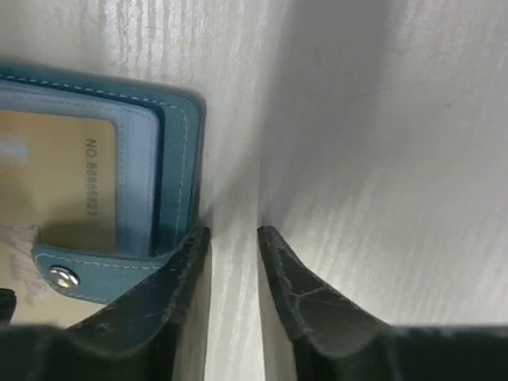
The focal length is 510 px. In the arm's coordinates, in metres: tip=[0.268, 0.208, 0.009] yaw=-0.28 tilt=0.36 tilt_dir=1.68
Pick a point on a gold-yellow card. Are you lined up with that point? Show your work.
Gold-yellow card: at (12, 170)
Where the gripper would land: (233, 228)
Gap right in the image ~ -0.060 m
Gap up in the image ~ 0.022 m
Image right, in the arm's axes = (cos(yaw), sin(yaw)) = (cos(-0.28), sin(-0.28)) = (0.961, -0.276)
Image up, in the arm's axes = (-sin(yaw), cos(yaw)) = (0.276, 0.961)
Move = gap right * image right + gap up * image up = -0.060 * (0.961, -0.276) + 0.022 * (0.276, 0.961) = (-0.052, 0.038) m
Goal = tip + move = (0.268, 0.208) + (-0.052, 0.038) = (0.216, 0.246) m
Length of the move = sqrt((-0.052)**2 + 0.038**2) = 0.064 m
Lined up (within 0.02 m)? 0.064 >= 0.02, so no
